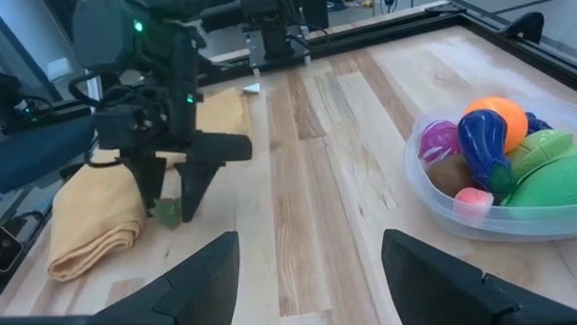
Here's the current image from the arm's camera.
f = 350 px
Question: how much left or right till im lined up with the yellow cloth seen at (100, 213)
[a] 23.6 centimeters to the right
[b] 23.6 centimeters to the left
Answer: [b] 23.6 centimeters to the left

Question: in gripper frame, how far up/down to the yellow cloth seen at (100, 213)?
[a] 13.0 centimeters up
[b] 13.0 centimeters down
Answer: [b] 13.0 centimeters down

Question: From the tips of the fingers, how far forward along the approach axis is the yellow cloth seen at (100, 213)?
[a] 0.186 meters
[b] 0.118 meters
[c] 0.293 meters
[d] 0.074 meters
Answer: [c] 0.293 meters

